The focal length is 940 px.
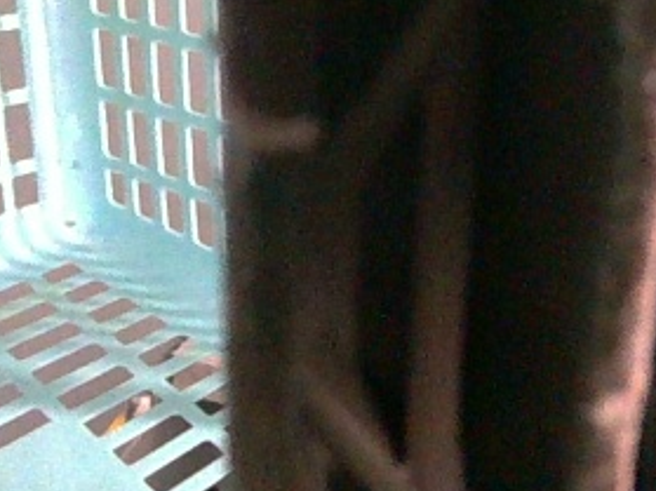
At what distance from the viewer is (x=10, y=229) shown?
379 mm

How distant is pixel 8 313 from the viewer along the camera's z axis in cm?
34.6

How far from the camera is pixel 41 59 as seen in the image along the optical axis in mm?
363

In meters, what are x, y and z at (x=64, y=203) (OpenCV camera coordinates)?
(-0.105, -0.018, 0.388)

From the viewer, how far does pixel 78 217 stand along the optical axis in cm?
38.8

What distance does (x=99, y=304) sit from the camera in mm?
355

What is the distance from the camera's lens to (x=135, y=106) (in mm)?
352

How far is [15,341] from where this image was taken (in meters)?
0.330

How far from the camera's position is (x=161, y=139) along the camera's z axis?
350mm

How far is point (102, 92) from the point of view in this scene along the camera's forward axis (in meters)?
0.364
